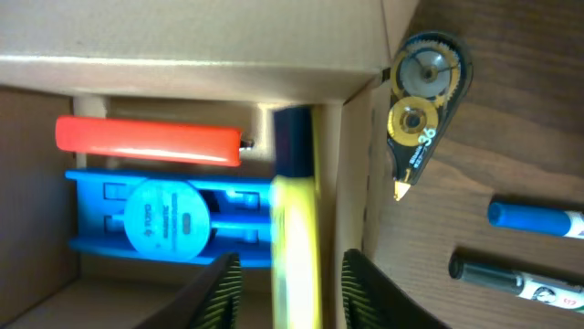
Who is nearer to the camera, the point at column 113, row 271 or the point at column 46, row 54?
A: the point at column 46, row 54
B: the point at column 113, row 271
A
